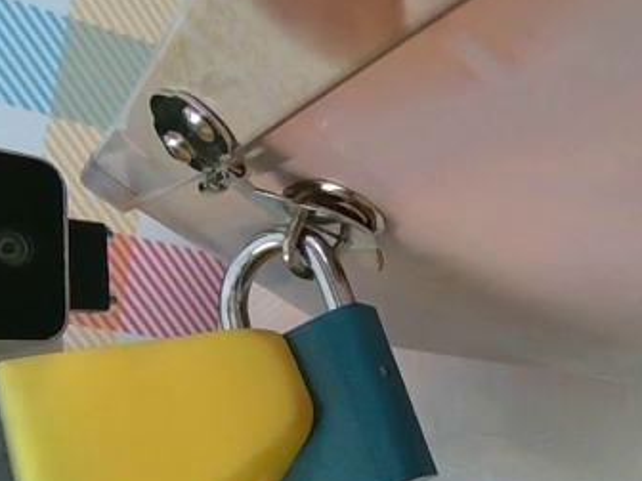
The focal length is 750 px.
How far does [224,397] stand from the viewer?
91 mm

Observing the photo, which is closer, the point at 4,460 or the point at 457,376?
the point at 4,460

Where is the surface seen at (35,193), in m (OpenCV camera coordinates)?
(-0.062, -0.010, 0.174)

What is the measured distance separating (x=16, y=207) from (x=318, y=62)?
0.368 feet

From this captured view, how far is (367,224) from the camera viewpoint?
0.111 meters

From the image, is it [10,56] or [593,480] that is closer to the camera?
[593,480]

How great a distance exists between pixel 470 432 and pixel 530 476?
0.038 metres

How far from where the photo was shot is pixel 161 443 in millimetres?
89

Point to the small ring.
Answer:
[295, 241]

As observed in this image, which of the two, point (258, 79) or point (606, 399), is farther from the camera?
point (606, 399)

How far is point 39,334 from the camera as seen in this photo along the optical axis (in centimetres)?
16.8

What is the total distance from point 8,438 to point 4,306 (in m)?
0.074

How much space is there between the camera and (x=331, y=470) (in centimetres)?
8.9

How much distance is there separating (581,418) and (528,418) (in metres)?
0.026

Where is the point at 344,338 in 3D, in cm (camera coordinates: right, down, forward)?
(0.3, 1.2, 9.4)

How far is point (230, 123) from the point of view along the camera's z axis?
10.0 cm

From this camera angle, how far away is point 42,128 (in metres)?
0.682

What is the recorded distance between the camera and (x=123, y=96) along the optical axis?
707mm
